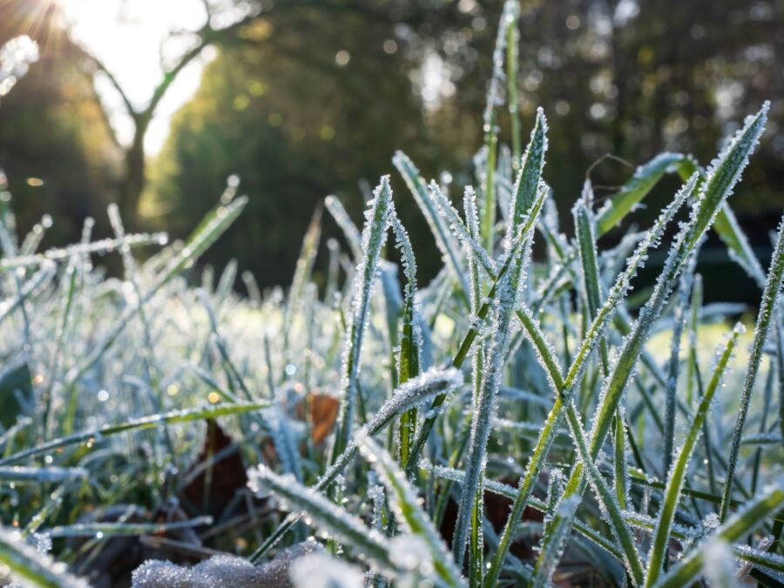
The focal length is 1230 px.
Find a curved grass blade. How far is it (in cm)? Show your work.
Position in the image: (669, 274)
Endpoints: (564, 495), (765, 105)
Apparent span = sqrt((765 - 564)**2 + (495 - 105)**2) = 439 px
Actual span ~ 8.6 cm
Distance from the camera = focal length * actual span / apparent span = 1230 * 8.6 / 439 = 24.1 cm
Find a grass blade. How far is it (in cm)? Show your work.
Position in the image: (683, 462)
Endpoints: (645, 584), (738, 324)
Apparent span = sqrt((738 - 645)**2 + (584 - 324)**2) = 276 px
Actual span ~ 4.9 cm
Distance from the camera = focal length * actual span / apparent span = 1230 * 4.9 / 276 = 21.8 cm
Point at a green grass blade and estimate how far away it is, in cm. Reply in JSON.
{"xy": [114, 431], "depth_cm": 29.8}
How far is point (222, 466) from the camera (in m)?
0.431
